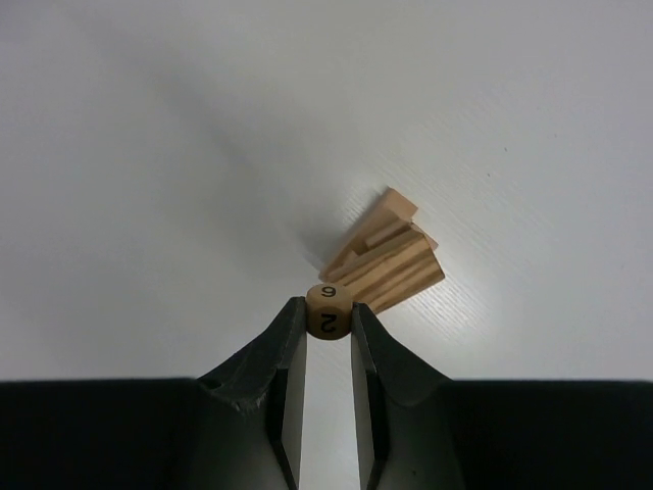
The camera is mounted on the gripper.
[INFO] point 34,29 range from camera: 0.281 metres
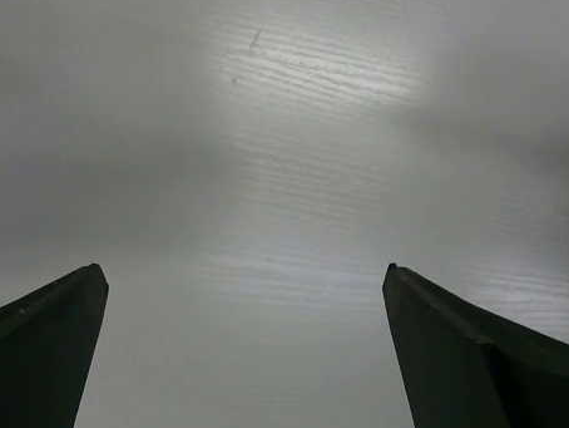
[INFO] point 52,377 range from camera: 0.108 metres
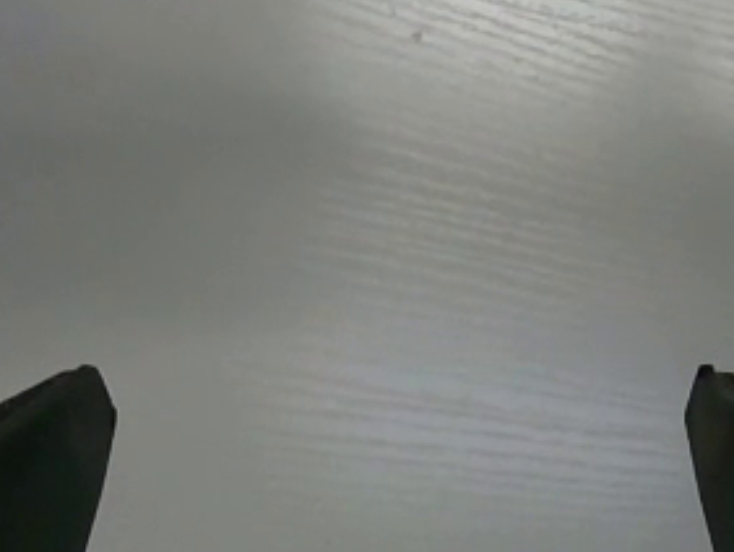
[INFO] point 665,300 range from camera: 0.282 metres
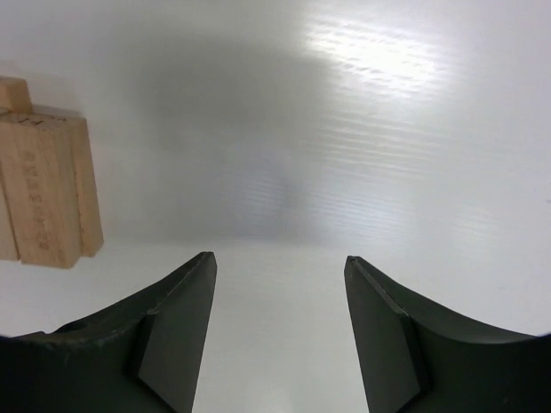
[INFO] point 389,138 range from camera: 0.178 metres
